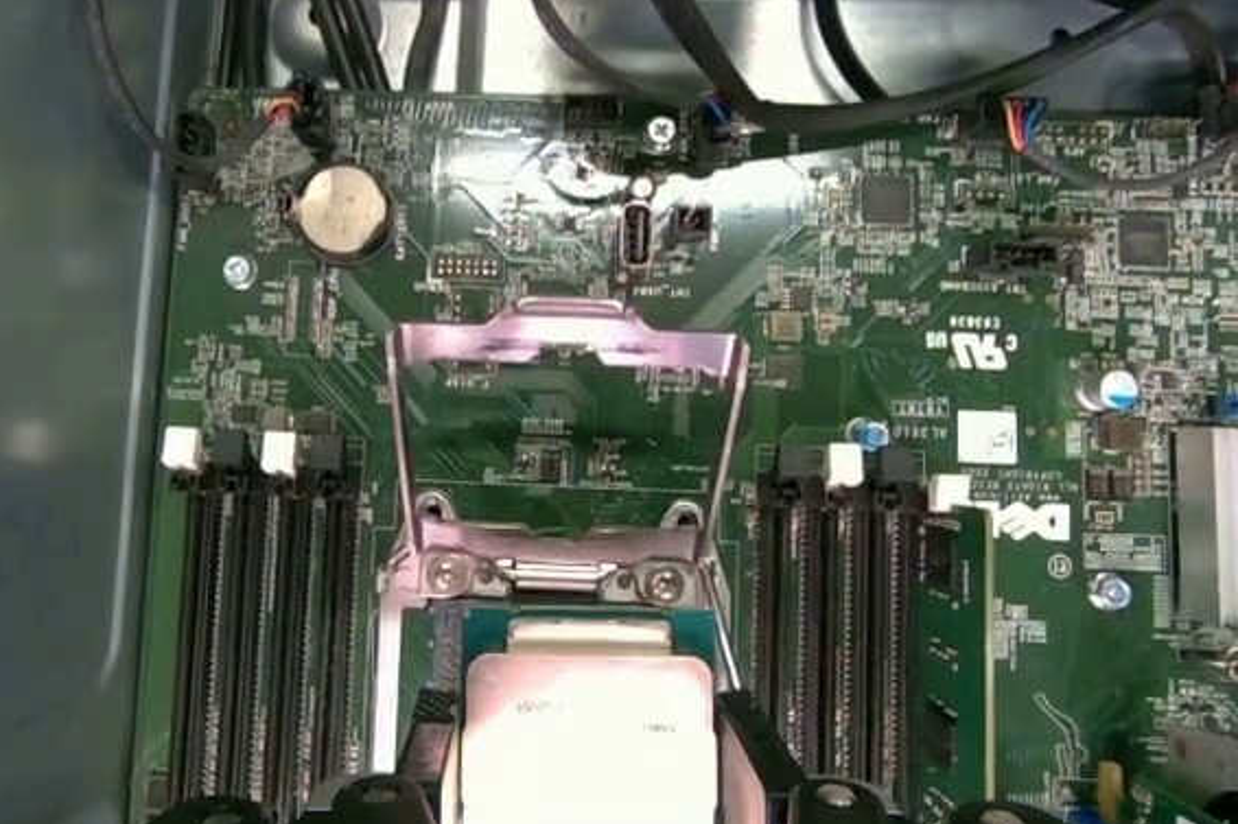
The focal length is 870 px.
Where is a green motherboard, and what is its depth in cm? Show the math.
Position in the image: (943, 512)
Opposite edges: (168, 456), (1172, 459)
Size in pixels = sqrt((1172 - 168)^2 + (459 - 456)^2) = 1004 px
True size ≈ 21.6 cm
Depth = focal length * true size / size in pixels = 870 * 21.6 / 1004 = 18.7 cm
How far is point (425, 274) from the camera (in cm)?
19.7
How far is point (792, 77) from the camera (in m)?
0.213
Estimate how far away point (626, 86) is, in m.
0.212
